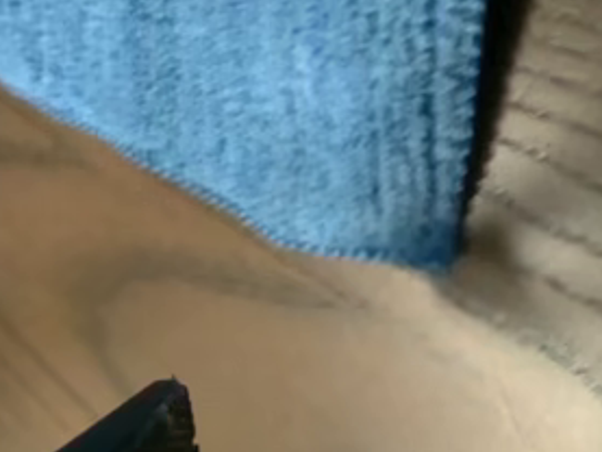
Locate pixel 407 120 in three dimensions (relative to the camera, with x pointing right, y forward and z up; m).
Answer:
(0.016, 0.103, 0.016)

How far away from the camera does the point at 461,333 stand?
111 millimetres

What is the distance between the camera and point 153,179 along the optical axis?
0.511 feet

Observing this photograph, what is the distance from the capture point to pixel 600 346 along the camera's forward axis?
0.310 ft

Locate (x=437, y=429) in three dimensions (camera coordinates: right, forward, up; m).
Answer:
(0.023, 0.120, -0.034)

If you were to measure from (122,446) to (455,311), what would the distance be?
2.12 inches

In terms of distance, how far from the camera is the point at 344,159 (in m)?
0.114

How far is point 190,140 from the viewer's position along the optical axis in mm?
142

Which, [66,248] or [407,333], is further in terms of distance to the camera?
[66,248]

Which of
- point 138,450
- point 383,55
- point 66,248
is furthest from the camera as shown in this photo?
point 66,248

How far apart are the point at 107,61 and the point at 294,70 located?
55mm

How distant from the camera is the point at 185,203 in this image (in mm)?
150

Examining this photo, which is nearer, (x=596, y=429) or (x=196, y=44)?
(x=596, y=429)

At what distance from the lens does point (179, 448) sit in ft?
0.316

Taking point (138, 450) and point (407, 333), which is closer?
point (138, 450)

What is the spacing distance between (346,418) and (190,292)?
0.045m

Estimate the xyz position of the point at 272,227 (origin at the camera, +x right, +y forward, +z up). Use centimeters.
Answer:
(-0.5, 13.0, 0.0)

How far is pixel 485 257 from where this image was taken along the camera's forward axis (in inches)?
4.07

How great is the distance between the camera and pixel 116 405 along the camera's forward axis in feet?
0.642

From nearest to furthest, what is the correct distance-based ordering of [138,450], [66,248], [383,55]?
[138,450], [383,55], [66,248]

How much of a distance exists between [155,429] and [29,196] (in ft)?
0.414

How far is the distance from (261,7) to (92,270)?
0.092 m
